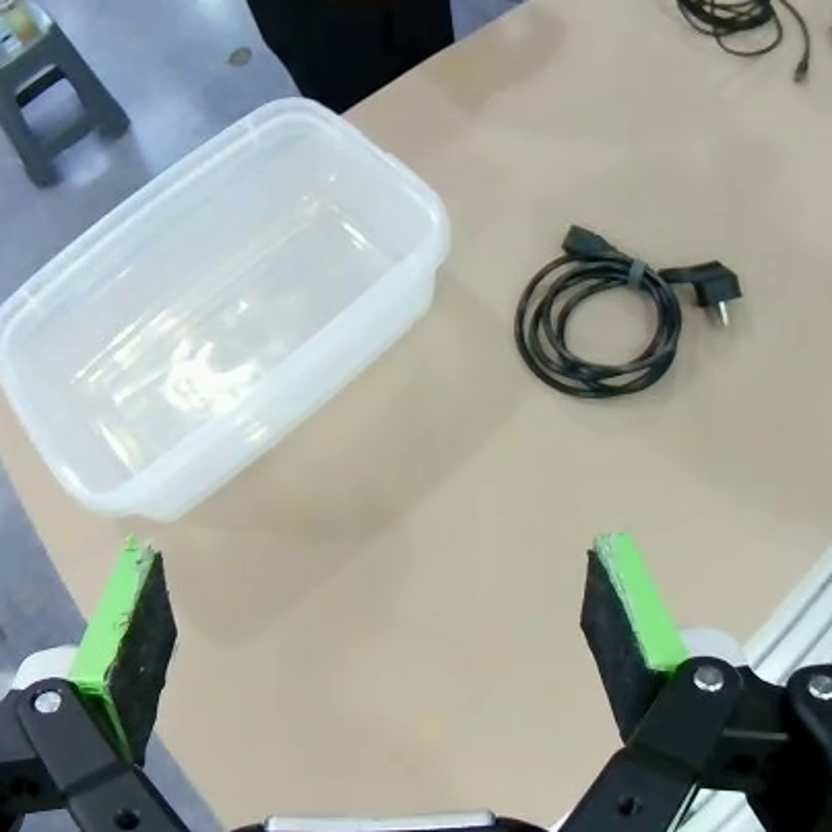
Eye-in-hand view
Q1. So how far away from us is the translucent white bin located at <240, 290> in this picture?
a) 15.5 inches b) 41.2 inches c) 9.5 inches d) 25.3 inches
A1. d)

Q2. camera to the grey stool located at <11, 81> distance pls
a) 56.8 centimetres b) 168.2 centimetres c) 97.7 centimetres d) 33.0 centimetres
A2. b)

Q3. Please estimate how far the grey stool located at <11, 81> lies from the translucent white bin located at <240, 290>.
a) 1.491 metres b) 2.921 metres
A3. a)

